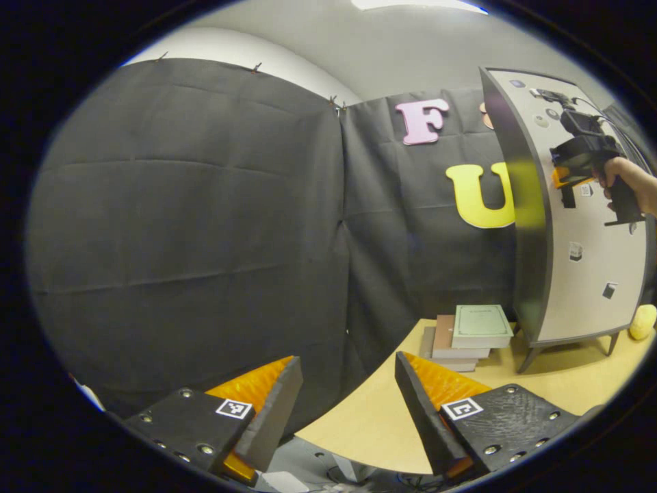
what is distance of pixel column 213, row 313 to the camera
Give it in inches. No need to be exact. Looks like 23 in.
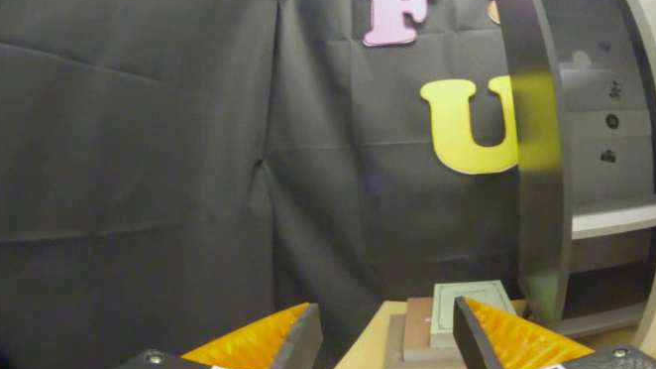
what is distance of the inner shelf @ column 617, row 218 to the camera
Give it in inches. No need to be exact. Looks like 15 in.
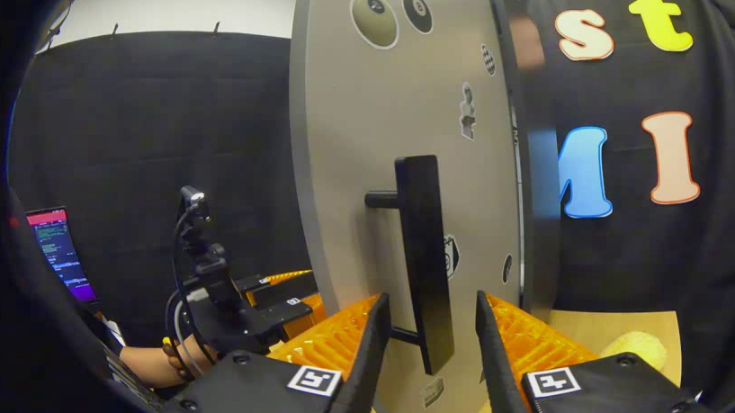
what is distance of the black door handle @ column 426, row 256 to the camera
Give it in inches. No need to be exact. Looks like 5 in.
